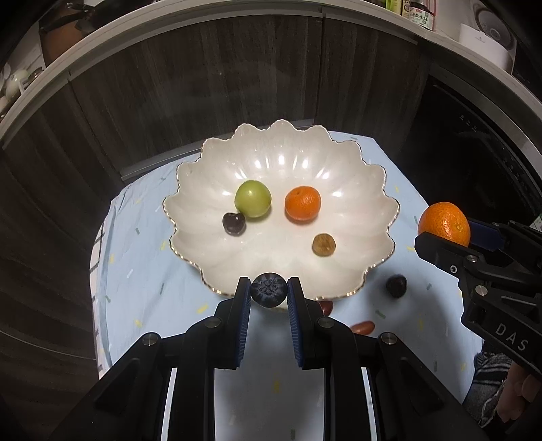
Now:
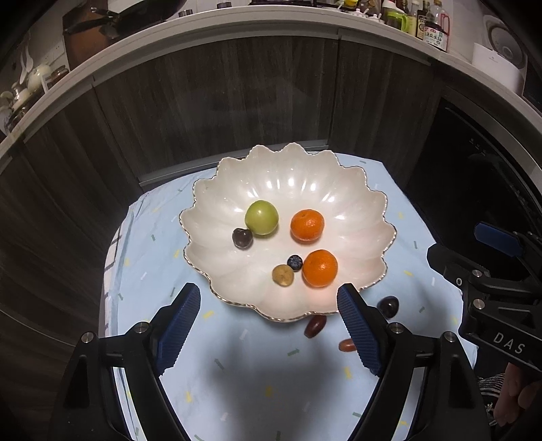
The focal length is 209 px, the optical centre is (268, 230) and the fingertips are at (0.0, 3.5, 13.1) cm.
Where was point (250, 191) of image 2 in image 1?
[238, 172]
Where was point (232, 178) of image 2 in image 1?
[218, 159]
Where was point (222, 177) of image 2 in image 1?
[207, 159]
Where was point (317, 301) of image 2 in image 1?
[320, 285]
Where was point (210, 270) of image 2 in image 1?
[201, 260]
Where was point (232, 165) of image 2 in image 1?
[217, 146]
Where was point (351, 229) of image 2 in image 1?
[350, 205]
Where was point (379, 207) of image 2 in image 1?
[378, 180]
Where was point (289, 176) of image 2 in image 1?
[278, 153]
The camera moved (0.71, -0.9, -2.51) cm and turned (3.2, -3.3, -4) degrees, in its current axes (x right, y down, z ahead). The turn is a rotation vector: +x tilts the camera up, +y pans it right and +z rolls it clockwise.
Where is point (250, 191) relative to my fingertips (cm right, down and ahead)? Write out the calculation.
Match in image 1: (238, 172)
Lens distortion: small
Corrected for the turn = (238, 172) rotated by (-3.2, 3.3, 4) degrees = (254, 183)
Disparity in y = 183 - 191 = -8 px, too small to triangulate
Depth ≈ 34.8 cm
Right of the camera = (x - centre x) · depth / focal length = (250 - 268) · 34.8 / 209 = -3.0 cm
Down from the camera = (y - centre y) · depth / focal length = (191 - 230) · 34.8 / 209 = -6.5 cm
From the fingertips = (right, down, depth) - fingertips = (-3.0, -6.5, 34.8) - (0.0, 3.5, 13.1) = (-3.0, -10.0, 21.7) cm
Between the fingers? no
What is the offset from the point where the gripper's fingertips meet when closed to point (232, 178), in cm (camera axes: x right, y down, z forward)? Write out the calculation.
Match in image 1: (218, 159)
Lens distortion: small
Corrected for the turn = (218, 159) rotated by (-3.2, 3.3, 4) degrees = (236, 170)
Disparity in y = 170 - 178 = -8 px, too small to triangulate
Depth ≈ 33.3 cm
Right of the camera ≈ -5.9 cm
Down from the camera ≈ -8.6 cm
From the fingertips = (right, down, depth) - fingertips = (-5.9, -8.6, 33.3) - (0.0, 3.5, 13.1) = (-5.9, -12.1, 20.2) cm
Between the fingers? no
